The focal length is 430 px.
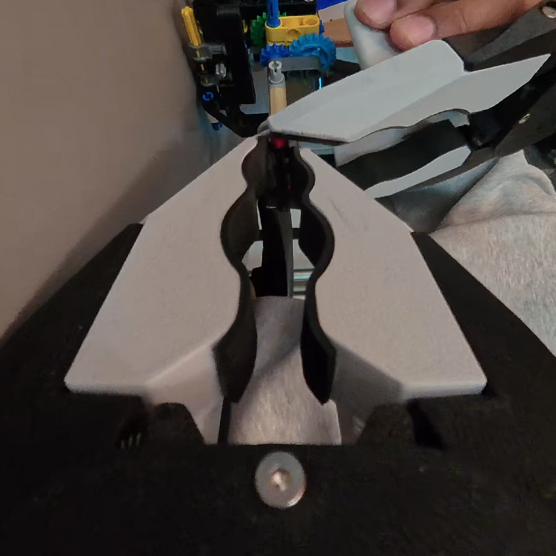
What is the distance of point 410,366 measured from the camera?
7.1cm

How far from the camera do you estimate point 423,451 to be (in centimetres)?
5.8

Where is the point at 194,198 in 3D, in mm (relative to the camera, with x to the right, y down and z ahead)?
(-21, -20, 103)

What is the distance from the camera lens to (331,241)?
9.2 cm

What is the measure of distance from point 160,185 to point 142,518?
113 mm

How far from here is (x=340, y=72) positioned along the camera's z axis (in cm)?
20.6

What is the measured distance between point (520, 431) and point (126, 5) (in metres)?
0.139

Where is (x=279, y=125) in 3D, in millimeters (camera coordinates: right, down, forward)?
(1, -50, 130)

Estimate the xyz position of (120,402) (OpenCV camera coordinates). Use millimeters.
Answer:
(-23, 17, 68)

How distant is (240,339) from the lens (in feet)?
0.253

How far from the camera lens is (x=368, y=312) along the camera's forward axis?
78 millimetres

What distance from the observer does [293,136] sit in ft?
0.435

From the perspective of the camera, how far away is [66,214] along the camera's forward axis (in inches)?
3.68

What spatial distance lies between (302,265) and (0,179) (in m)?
0.816

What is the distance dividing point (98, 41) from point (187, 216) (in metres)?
0.054

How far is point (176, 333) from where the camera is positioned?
76mm
